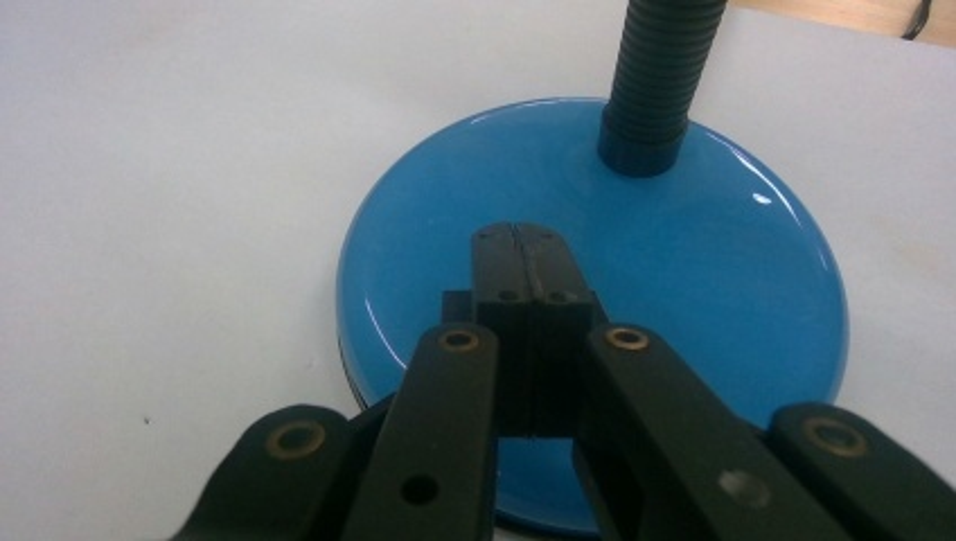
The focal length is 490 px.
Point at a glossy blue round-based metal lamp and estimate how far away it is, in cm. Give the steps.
Position in the image: (691, 233)
Edges: (370, 191), (809, 217)
Span in pixels = sqrt((809 - 370)^2 + (217 - 191)^2) = 440 px
Real span: about 12.6 cm
Depth = focal length * real span / span in pixels = 490 * 12.6 / 440 = 14.0 cm
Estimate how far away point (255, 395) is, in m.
0.14
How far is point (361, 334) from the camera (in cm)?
12.3
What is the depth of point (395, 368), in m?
0.11
